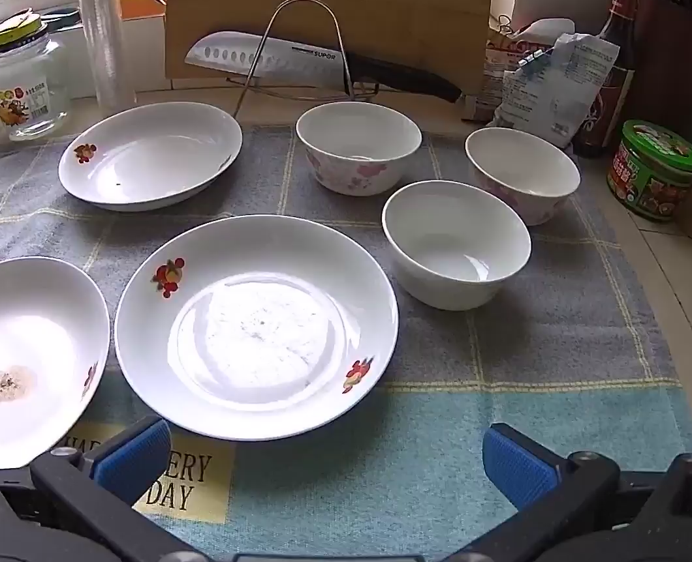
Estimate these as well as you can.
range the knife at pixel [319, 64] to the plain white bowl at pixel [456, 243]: 25.2cm.
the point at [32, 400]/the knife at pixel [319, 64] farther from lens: The knife at pixel [319, 64].
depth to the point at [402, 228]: 36.7cm.
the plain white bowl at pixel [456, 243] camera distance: 38.4cm.
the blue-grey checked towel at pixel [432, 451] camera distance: 27.8cm.
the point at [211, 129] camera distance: 47.2cm.
